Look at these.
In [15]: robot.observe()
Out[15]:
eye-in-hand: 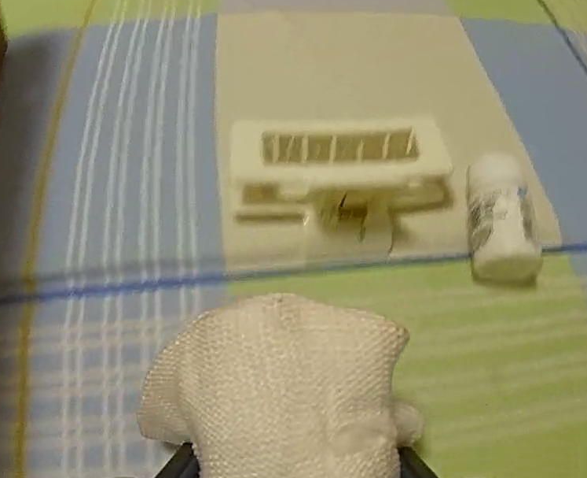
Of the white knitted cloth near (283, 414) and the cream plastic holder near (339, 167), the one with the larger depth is the cream plastic holder.
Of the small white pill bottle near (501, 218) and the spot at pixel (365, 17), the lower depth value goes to the small white pill bottle near (501, 218).
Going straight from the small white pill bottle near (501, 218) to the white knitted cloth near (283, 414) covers 0.132 m.
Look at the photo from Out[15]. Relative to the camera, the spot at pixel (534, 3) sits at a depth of 0.367 m.
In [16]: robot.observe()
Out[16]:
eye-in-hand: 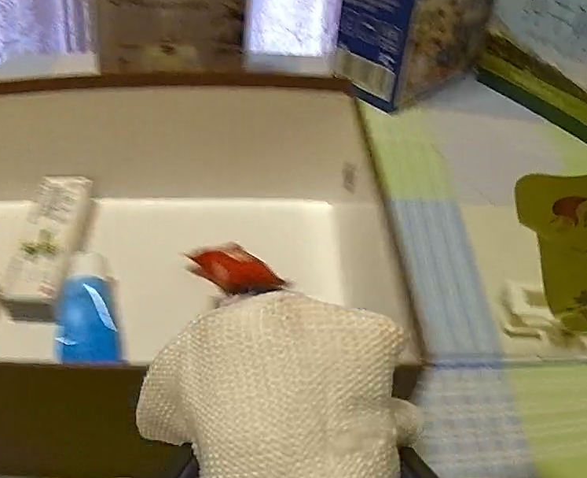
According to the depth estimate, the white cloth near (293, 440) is 0.117 m from the camera.
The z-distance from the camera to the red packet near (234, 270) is 0.390 m.
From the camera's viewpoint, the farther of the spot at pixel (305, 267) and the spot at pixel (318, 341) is the spot at pixel (305, 267).
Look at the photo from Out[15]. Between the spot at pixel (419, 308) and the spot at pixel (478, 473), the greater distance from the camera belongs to the spot at pixel (419, 308).
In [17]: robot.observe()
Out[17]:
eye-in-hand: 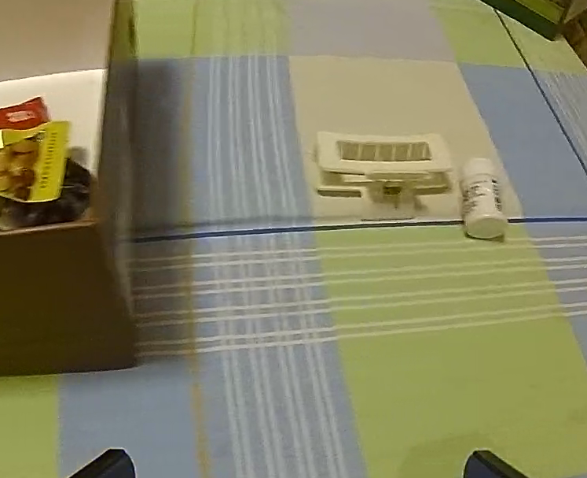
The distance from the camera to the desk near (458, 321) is 0.324 m.
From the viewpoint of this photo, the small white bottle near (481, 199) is 0.352 m away.
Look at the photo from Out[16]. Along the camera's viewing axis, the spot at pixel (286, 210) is 0.477 m out.
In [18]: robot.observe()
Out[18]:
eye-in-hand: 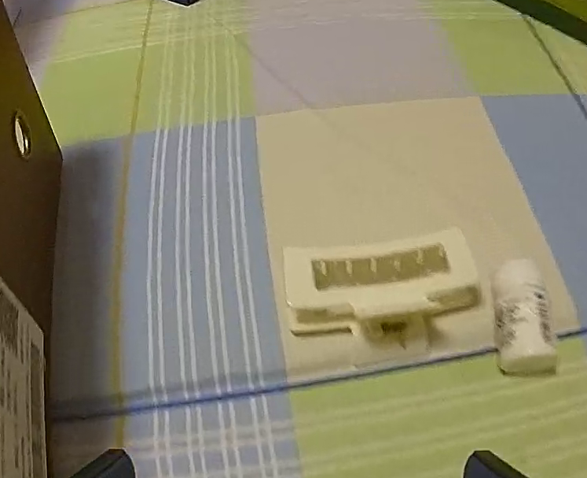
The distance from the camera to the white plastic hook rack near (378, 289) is 0.248 m.
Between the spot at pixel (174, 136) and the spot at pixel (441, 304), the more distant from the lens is the spot at pixel (174, 136).
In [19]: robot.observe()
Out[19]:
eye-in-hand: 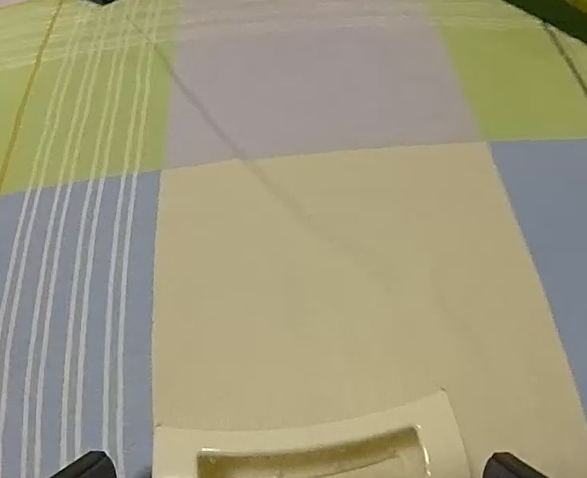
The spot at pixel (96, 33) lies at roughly 0.307 m from the camera.
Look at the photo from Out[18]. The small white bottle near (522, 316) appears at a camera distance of 0.240 m.
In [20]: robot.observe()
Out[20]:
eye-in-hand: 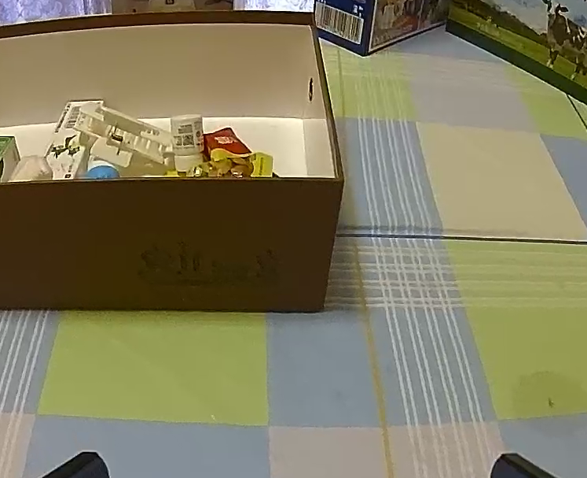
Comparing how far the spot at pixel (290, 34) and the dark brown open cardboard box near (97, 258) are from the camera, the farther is the spot at pixel (290, 34).
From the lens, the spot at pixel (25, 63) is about 0.512 m away.
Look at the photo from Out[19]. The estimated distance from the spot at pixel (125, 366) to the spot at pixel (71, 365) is 0.020 m.
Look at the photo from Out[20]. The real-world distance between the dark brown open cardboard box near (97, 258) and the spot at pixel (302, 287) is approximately 0.136 m.
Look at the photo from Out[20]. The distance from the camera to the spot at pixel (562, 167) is 0.571 m.
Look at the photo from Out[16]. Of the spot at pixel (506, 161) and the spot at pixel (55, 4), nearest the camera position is the spot at pixel (506, 161).
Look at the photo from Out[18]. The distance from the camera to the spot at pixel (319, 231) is 0.301 m.
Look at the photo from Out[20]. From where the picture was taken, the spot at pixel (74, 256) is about 0.360 m away.
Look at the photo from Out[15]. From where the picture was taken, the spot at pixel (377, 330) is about 0.126 m away.
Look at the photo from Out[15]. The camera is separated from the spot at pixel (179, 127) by 0.261 m.
